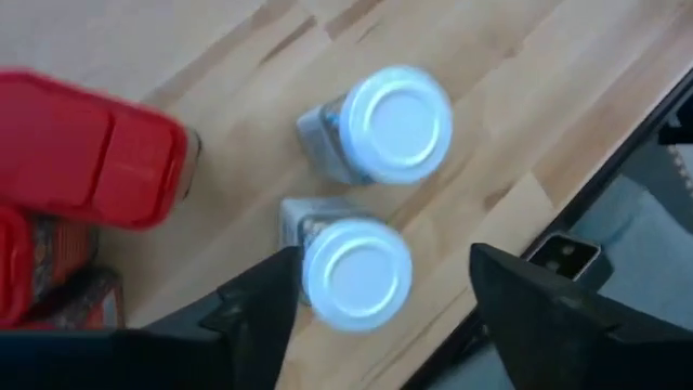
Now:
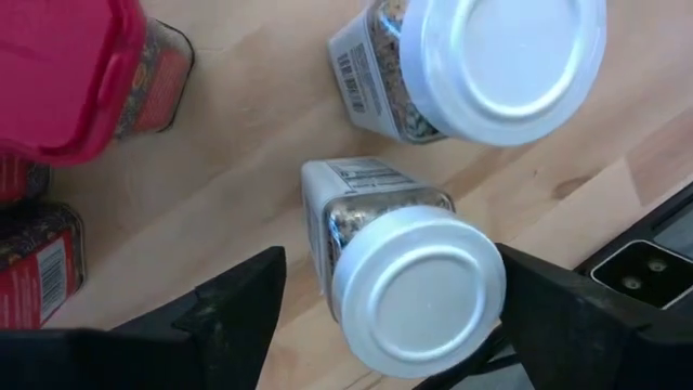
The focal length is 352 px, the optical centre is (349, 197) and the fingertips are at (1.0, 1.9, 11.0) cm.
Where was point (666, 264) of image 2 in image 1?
[574, 248]
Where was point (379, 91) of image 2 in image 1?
[334, 154]
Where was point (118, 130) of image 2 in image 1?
[172, 205]
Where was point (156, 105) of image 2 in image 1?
[185, 183]
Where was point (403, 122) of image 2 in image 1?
[352, 173]
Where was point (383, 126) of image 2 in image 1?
[341, 175]
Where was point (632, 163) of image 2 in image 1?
[538, 174]
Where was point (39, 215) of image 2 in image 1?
[94, 275]
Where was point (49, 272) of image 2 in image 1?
[108, 316]
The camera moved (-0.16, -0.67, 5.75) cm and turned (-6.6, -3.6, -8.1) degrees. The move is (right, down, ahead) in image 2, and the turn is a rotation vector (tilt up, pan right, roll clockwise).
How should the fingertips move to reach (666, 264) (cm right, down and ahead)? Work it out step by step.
Same point in image 1: (574, 248)
Lens distortion: small
Without the rotation = (574, 248) rotated by (6.6, 3.6, 8.1) degrees = (596, 242)
Disparity in x = 596 - 666 = -70 px
Pixels from centre = 596 - 349 = 247 px
Depth = (focal length × move right - pixels from centre × move ahead) / disparity = (352 × (-0.16) - 247 × 5.75) / (-70) = (-56.32 - 1420.25) / (-70) = -1476.57 / (-70) = 21.1 cm
Right of the camera ≈ 19.3 cm
Down from the camera ≈ 4.1 cm
Offset = (right, down, depth) - fingertips = (19.3, 4.1, 21.1) - (1.0, 1.9, 11.0) = (18.3, 2.2, 10.1) cm
Would closing now pinch that exact spot? no
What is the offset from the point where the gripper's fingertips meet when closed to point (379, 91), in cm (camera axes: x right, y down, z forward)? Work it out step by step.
Same point in image 1: (334, 154)
Lens distortion: small
Without the rotation = (334, 154) rotated by (6.6, 3.6, 8.1) degrees = (365, 112)
Disparity in y = 112 - 91 = 21 px
Pixels from centre = 112 - 197 = -85 px
Depth = (focal length × move down - pixels from centre × move ahead) / disparity = (352 × (-0.67) - (-85) × 5.75) / 21 = (-235.84 - (-488.75)) / 21 = 252.91 / 21 = 12.0 cm
Right of the camera = (x - centre x) × depth / focal length = (379 - 349) × 12.0 / 352 = 1.0 cm
Down from the camera = (y - centre y) × depth / focal length = (91 - 197) × 12.0 / 352 = -3.6 cm
Offset = (right, down, depth) - fingertips = (1.0, -3.6, 12.0) - (1.0, 1.9, 11.0) = (0.0, -5.5, 1.0) cm
Would closing now pinch that exact spot? no
